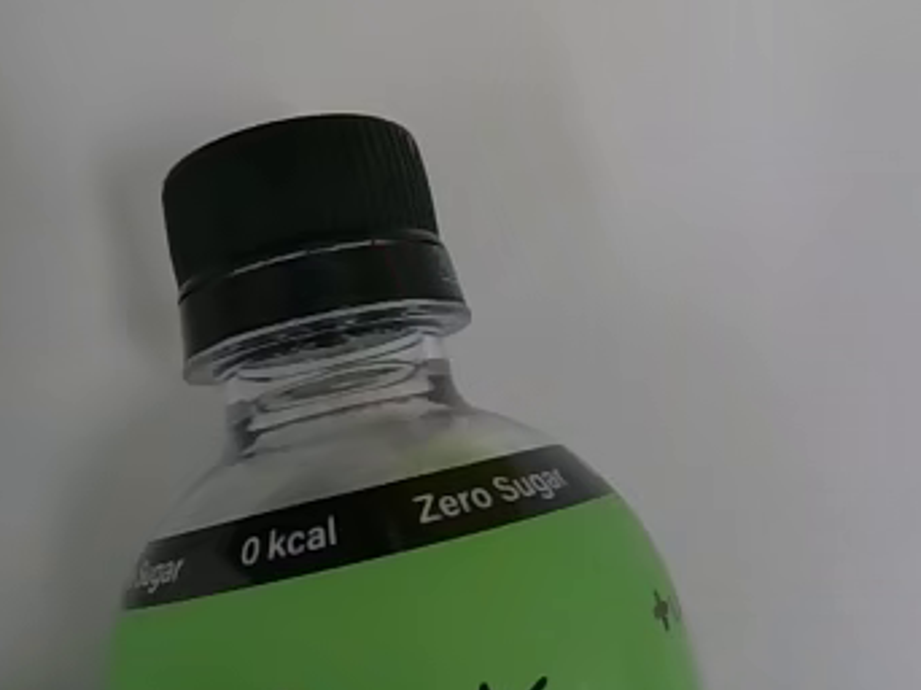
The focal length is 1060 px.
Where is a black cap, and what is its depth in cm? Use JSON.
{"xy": [251, 230], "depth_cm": 10.8}
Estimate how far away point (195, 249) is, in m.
0.11
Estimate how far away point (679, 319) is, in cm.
16.6
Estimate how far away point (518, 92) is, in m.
0.16
